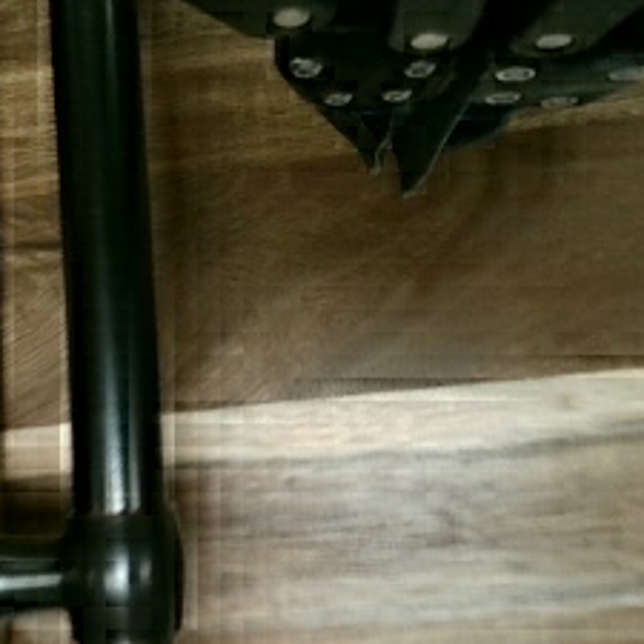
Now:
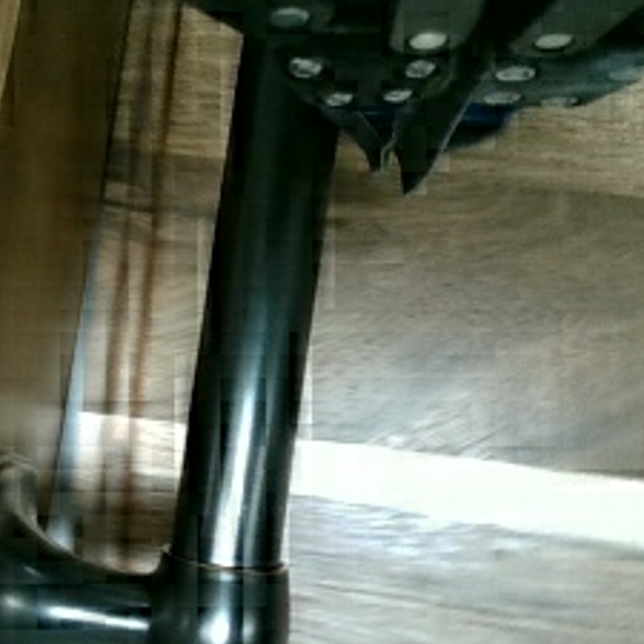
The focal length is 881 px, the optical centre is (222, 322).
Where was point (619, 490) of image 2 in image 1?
[383, 401]
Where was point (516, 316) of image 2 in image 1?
[268, 276]
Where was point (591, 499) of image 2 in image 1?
[361, 414]
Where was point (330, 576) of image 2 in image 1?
hidden
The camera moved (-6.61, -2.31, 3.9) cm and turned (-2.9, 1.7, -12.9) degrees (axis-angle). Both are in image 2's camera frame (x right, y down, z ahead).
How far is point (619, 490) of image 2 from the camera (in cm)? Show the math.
Same point in image 1: (383, 401)
Lens distortion: small
Corrected for the turn = (383, 401) rotated by (2.9, -1.7, 12.9) degrees = (339, 387)
Shift in x = 339 - 619 = -280 px
Pixels from centre = 339 - 222 = 117 px
Depth = (focal length × move right - pixels from centre × move ahead) / shift = (881 × (-6.61) - 117 × 3.9) / (-280) = (-5823.41 - 456.3) / (-280) = -6279.71 / (-280) = 22.4 cm
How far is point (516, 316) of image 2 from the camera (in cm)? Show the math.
Same point in image 1: (268, 276)
Lens distortion: small
Corrected for the turn = (268, 276) rotated by (2.9, -1.7, 12.9) degrees = (256, 240)
Shift in x = 256 - 516 = -260 px
Pixels from centre = 256 - 222 = 34 px
Depth = (focal length × move right - pixels from centre × move ahead) / shift = (881 × (-6.61) - 34 × 3.9) / (-260) = (-5823.41 - 132.6) / (-260) = -5956.01 / (-260) = 22.9 cm
